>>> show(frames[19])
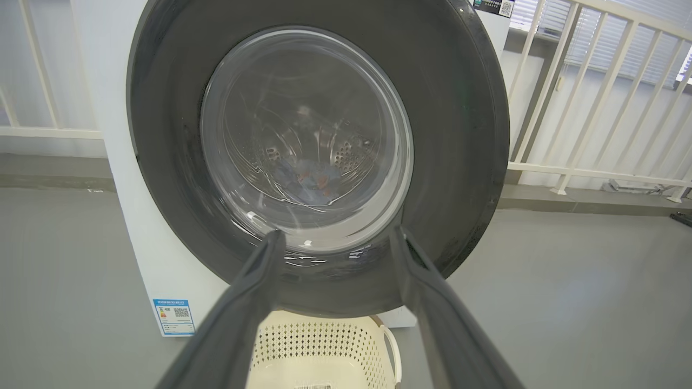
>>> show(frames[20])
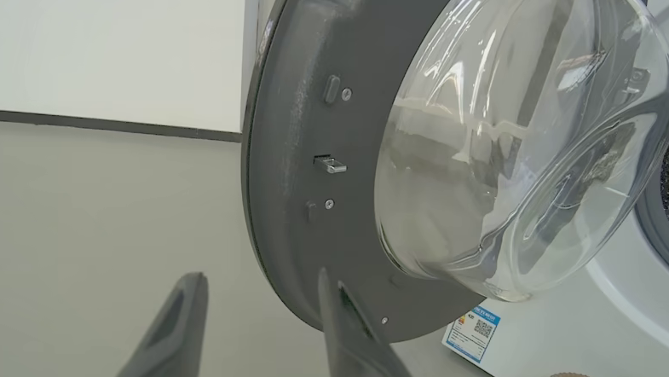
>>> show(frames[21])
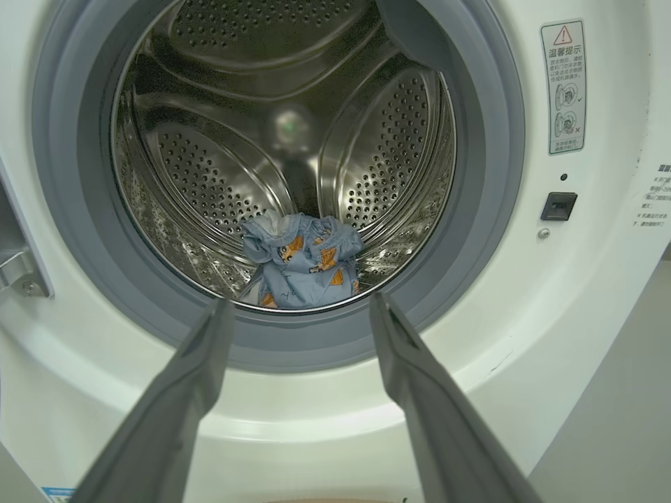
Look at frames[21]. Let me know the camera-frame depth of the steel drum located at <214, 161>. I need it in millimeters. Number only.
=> 503
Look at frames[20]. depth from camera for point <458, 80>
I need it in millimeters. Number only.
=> 279
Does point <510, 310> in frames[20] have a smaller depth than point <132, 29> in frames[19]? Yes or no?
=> No
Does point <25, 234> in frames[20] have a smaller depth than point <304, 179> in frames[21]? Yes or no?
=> No
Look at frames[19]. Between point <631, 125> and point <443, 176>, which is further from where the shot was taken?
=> point <631, 125>
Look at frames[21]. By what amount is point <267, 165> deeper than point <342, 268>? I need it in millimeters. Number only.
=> 103
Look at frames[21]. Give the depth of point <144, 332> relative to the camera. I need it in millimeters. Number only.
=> 268
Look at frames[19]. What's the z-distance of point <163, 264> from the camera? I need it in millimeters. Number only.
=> 461
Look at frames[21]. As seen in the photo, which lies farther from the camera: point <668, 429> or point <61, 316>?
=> point <668, 429>
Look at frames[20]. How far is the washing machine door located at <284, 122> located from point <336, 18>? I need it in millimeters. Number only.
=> 62
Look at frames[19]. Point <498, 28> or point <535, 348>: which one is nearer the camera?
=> point <498, 28>
